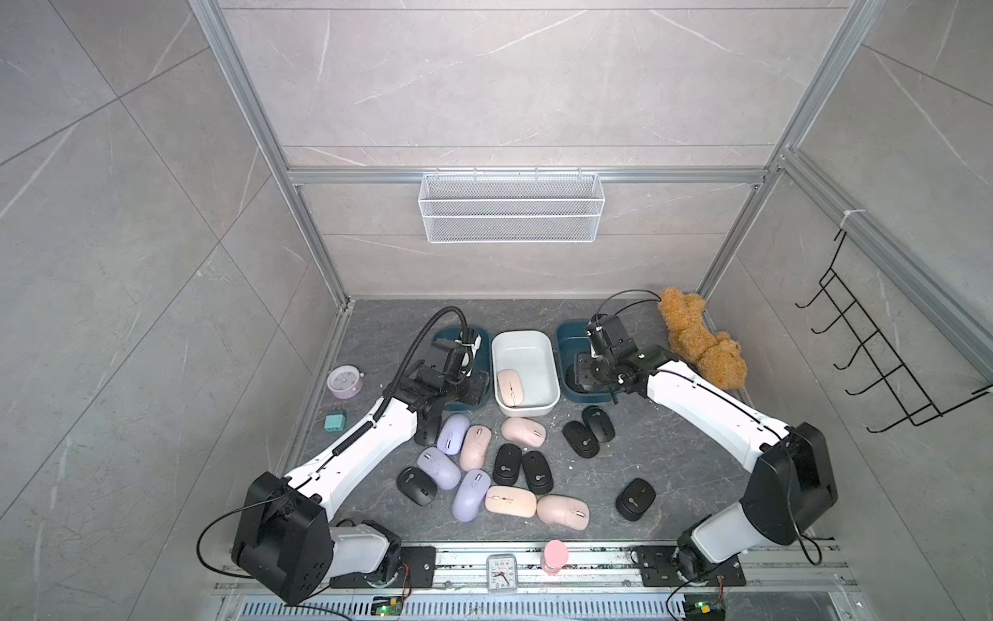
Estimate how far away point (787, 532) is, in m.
0.439
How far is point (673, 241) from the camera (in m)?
1.108
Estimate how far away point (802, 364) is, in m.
0.866
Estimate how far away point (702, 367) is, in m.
0.985
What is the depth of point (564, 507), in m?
0.797
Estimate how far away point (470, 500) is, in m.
0.815
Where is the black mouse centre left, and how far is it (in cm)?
(508, 456), 87.7 cm
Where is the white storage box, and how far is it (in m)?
(531, 353), 1.088 m
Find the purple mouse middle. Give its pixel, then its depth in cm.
(447, 475), 85.4 cm
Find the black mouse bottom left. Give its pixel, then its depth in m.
(418, 486), 0.827 m
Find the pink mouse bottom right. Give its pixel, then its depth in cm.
(573, 514), 79.0 cm
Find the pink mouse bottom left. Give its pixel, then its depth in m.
(513, 501), 0.816 m
